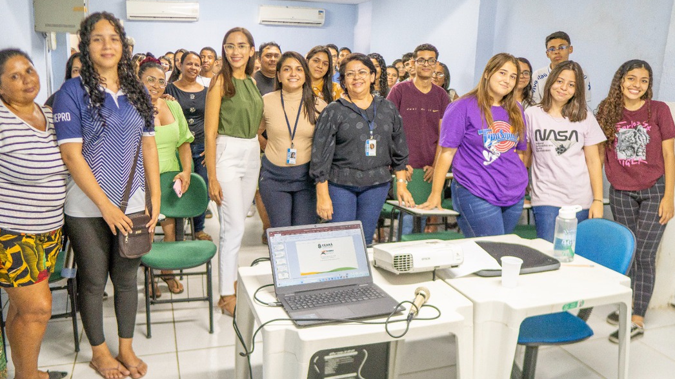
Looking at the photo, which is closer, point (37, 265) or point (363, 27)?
point (37, 265)

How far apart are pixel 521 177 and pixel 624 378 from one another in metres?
1.06

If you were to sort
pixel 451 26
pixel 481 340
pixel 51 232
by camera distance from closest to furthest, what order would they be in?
pixel 481 340, pixel 51 232, pixel 451 26

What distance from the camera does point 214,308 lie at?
10.3ft

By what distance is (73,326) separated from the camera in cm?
264

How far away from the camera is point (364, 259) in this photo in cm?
185

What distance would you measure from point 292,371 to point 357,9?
1012cm

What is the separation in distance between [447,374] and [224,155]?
5.25 ft

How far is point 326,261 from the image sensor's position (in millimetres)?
1785

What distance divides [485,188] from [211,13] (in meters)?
8.54

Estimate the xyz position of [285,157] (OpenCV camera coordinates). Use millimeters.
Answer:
(-281, -174, 2790)

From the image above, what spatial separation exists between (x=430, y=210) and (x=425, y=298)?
110cm

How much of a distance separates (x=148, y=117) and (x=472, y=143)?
5.20 feet

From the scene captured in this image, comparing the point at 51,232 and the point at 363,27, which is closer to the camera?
the point at 51,232

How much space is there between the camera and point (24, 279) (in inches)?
78.7

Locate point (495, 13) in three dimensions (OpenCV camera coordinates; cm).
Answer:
(183, -204, 603)

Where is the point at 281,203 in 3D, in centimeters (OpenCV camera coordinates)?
(-31, 8, 284)

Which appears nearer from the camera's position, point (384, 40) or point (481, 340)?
point (481, 340)

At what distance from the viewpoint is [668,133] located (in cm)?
298

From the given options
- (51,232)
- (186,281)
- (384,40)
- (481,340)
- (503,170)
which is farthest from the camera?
(384,40)

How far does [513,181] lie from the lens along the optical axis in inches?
105

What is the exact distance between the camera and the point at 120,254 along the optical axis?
220 cm

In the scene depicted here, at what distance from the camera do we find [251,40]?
9.08 feet
